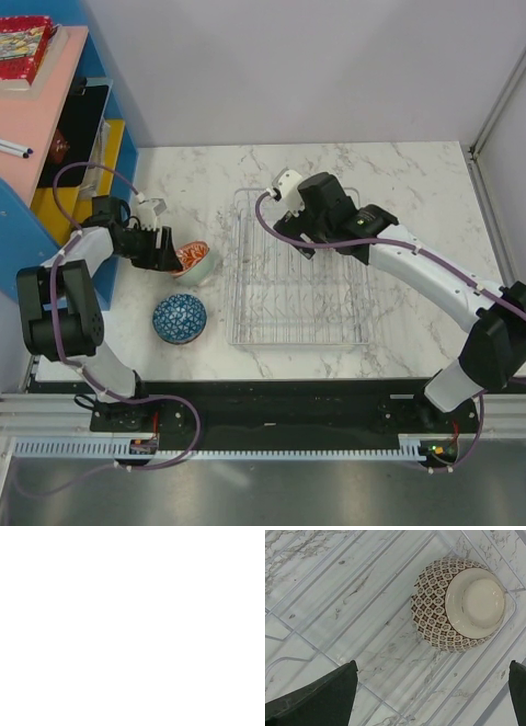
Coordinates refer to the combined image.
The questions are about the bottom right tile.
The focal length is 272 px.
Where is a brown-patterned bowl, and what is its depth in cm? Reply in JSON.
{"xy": [457, 604], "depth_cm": 26.7}
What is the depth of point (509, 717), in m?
0.416
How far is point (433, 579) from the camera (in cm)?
28.5
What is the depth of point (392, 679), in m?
0.335
